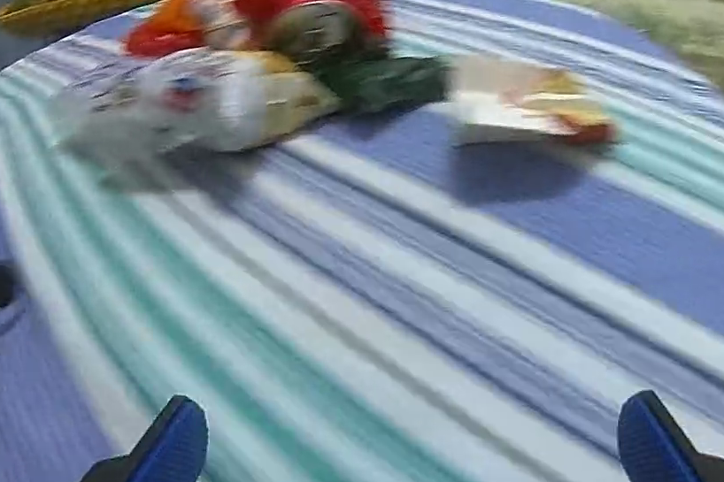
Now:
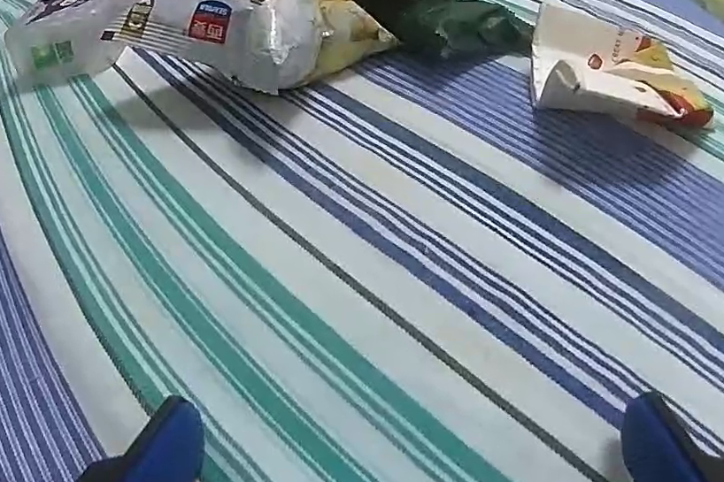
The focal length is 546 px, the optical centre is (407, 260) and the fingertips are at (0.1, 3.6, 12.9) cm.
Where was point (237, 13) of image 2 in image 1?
[202, 88]
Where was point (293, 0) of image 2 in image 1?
[246, 75]
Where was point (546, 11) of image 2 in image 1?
[461, 60]
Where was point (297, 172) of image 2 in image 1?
[255, 216]
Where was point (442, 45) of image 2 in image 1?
[376, 100]
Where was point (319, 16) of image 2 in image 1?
[269, 87]
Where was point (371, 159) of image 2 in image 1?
[314, 201]
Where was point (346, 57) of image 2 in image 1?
[296, 119]
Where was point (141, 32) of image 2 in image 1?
[125, 106]
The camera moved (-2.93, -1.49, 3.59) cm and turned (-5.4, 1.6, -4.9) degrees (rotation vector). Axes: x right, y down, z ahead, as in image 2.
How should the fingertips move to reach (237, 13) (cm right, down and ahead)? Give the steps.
Match in image 1: (202, 88)
Lens distortion: too large to triangulate
Depth ≈ 16.6 cm
Right of the camera ≈ -5.8 cm
Down from the camera ≈ -8.4 cm
Offset = (right, down, depth) − fingertips = (-5.8, -8.4, 16.6) − (0.1, 3.6, 12.9) = (-5.9, -12.0, 3.7) cm
Between the fingers? no
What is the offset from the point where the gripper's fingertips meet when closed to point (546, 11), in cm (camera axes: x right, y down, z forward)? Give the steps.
Match in image 1: (461, 60)
Lens distortion: too large to triangulate
Depth ≈ 20.9 cm
Right of the camera ≈ 5.9 cm
Down from the camera ≈ -10.6 cm
Offset = (right, down, depth) − fingertips = (5.9, -10.6, 20.9) − (0.1, 3.6, 12.9) = (5.8, -14.2, 8.0) cm
Between the fingers? no
